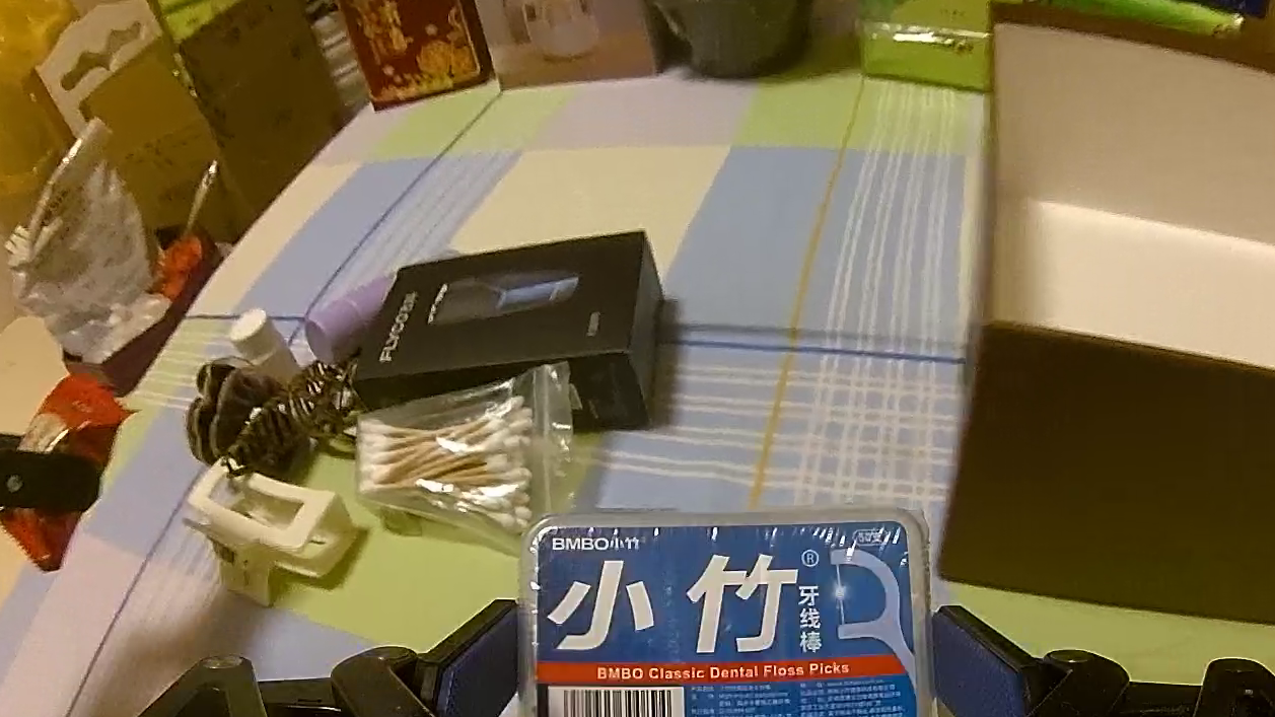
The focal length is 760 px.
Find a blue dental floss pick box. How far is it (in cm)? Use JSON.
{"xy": [726, 641], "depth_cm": 12.6}
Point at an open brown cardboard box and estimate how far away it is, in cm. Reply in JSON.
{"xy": [1238, 463], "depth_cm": 16.8}
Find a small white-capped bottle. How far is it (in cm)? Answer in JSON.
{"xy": [260, 342], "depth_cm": 33.0}
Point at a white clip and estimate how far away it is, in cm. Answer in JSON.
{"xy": [270, 524], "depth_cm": 28.2}
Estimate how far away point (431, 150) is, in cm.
50.4
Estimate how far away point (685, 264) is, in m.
0.380
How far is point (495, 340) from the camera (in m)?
0.295
